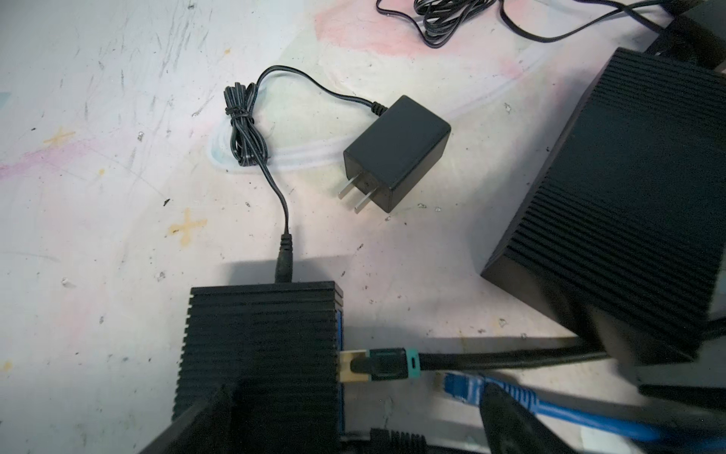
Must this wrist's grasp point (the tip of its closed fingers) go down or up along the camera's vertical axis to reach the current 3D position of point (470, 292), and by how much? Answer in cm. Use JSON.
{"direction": "up", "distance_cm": 2.9}

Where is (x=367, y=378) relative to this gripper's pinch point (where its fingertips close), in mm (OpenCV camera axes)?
(7, 0, 13)

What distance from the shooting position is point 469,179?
0.152 m

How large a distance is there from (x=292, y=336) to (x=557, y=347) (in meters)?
0.124

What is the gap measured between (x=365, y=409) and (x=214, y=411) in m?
0.065

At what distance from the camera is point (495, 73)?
177 mm

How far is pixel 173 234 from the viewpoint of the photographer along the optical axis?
0.512 ft

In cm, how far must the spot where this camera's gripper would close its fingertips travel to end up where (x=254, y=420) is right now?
3.8

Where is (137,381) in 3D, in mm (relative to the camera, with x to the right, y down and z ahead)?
(-111, 63, 131)

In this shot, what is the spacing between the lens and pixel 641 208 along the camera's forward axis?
107 millimetres

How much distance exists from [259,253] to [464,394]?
0.404 ft

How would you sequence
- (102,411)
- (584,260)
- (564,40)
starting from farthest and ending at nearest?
(564,40), (102,411), (584,260)

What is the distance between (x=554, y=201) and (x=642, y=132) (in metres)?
0.057

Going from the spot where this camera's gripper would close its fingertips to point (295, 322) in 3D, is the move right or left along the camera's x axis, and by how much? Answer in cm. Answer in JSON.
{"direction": "left", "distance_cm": 2.4}

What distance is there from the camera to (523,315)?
0.414 ft

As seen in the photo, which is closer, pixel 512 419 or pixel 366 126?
pixel 512 419

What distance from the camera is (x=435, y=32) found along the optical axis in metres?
0.186

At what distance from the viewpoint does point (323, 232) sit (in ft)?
0.486

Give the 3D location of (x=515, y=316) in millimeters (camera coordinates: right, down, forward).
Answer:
(81, 32, 126)

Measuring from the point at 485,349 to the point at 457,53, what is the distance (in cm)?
19.0

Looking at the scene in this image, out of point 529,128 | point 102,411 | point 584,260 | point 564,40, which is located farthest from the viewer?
point 564,40

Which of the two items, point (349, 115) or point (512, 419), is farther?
point (349, 115)

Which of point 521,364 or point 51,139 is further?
point 51,139

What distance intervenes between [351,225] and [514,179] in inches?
3.96

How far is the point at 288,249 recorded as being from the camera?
5.06 inches

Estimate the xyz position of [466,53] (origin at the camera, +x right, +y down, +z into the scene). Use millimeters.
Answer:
(83, -133, 185)

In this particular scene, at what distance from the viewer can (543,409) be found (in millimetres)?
110
